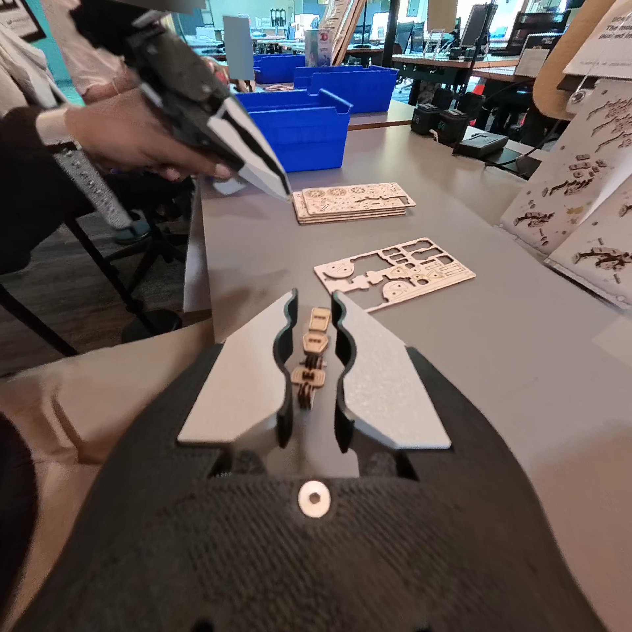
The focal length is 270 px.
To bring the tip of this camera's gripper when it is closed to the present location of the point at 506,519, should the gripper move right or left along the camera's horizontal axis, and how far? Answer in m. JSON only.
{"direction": "right", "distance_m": 0.036}

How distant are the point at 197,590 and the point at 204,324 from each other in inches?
17.66

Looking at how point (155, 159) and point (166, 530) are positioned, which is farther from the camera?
point (155, 159)

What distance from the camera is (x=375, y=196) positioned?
1.410ft

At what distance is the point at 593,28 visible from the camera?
29.5 cm

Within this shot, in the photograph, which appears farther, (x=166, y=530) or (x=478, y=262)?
(x=478, y=262)

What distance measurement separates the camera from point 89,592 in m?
0.039

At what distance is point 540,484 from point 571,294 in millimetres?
220

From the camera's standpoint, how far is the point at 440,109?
692 mm

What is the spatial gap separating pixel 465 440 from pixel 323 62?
1261 millimetres

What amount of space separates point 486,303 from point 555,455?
0.145 m

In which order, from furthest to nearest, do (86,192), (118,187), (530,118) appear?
(530,118), (118,187), (86,192)

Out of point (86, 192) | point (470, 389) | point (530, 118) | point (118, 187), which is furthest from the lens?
point (530, 118)

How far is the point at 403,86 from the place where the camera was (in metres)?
4.233

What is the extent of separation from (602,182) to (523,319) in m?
0.174

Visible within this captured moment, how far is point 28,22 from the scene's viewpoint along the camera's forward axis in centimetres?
109.4

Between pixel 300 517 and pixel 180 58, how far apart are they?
0.317 meters

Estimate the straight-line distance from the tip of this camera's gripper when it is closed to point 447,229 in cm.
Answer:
31.2

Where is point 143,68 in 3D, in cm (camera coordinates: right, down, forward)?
(-12.8, -18.4, 19.7)

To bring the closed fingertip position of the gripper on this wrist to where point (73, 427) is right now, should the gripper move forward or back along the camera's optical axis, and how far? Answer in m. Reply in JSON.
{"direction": "forward", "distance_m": 0.133}

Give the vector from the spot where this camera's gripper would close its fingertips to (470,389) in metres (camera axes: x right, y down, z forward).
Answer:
(0.122, 0.073, 0.058)

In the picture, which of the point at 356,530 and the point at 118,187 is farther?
the point at 118,187

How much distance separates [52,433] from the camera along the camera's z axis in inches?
10.44

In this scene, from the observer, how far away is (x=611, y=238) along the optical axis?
0.271 meters

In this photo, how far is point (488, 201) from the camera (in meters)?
0.437

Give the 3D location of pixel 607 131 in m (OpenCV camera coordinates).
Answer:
(0.300, -0.189, 0.273)

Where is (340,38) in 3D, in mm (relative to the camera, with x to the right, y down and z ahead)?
(89, -1011, 965)
